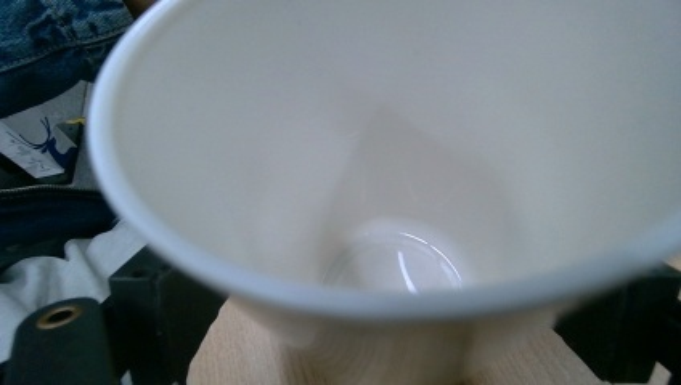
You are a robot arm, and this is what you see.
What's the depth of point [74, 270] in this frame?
Roughly 0.211 meters
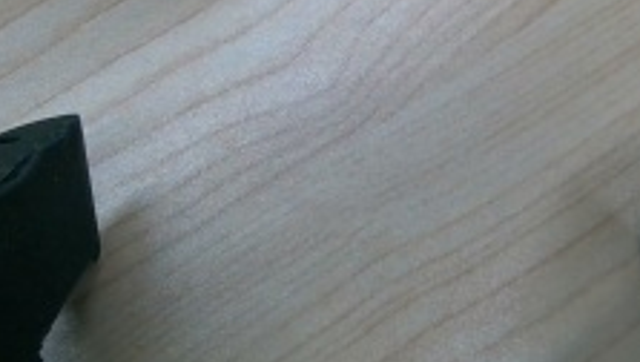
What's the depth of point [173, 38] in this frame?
Roughly 0.115 meters
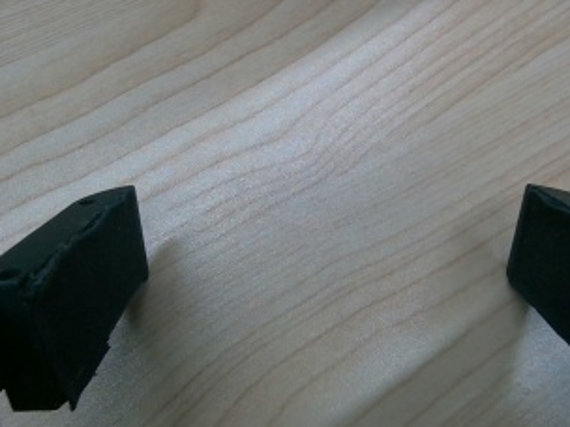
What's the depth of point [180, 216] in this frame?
Roughly 0.107 meters
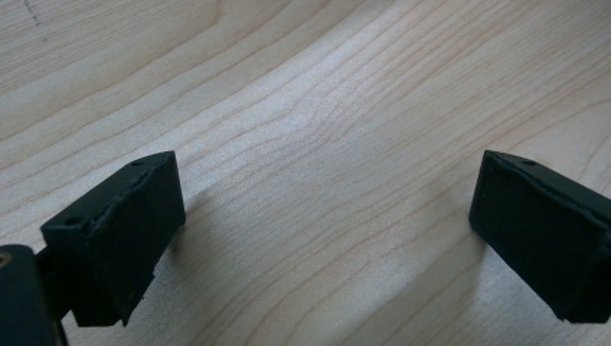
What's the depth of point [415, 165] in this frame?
Roughly 0.106 meters
